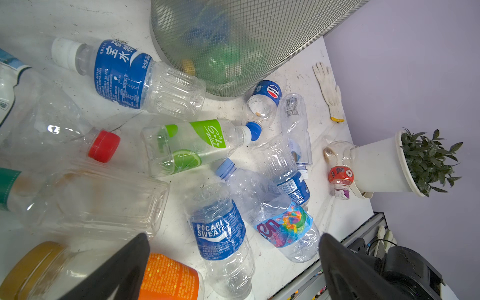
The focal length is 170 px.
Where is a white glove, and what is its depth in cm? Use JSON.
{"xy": [324, 74], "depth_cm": 60.3}
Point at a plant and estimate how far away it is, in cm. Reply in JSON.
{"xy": [425, 153], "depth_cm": 42.0}
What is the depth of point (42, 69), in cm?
19.0
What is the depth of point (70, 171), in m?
0.151
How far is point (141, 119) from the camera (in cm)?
23.5
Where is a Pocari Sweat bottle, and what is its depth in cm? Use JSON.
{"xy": [140, 82], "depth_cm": 19.3}
